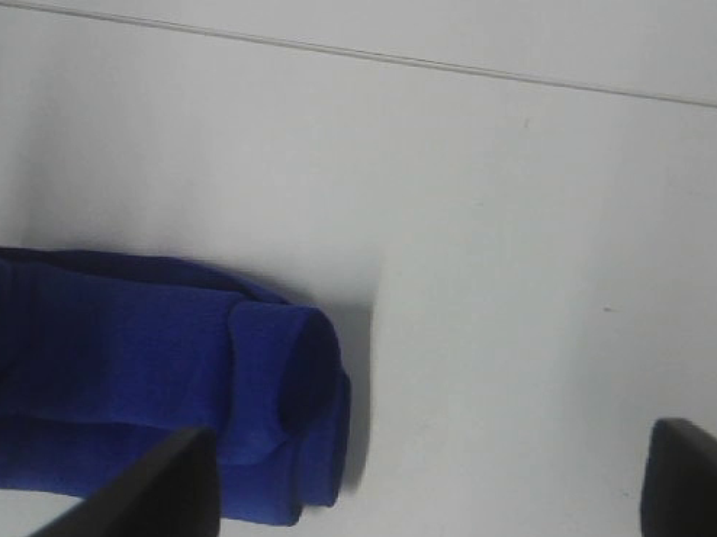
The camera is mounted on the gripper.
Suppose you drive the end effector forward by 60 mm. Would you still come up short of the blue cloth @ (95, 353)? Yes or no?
Yes
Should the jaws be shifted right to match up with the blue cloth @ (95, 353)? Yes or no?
No
